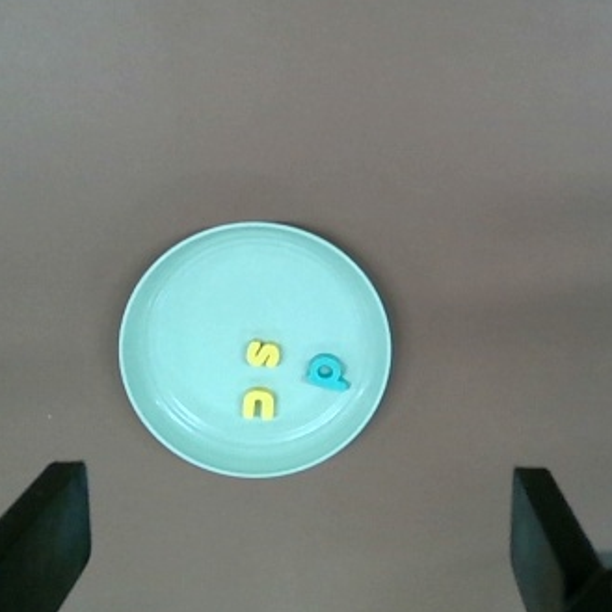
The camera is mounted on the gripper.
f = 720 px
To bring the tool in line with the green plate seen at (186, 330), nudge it left.
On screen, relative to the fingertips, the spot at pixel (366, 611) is lower.
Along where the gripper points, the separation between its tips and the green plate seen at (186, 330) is 37.3 cm.
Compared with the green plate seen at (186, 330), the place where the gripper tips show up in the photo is lower.
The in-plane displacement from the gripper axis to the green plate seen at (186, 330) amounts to 11.1 cm to the left and 6.6 cm down.
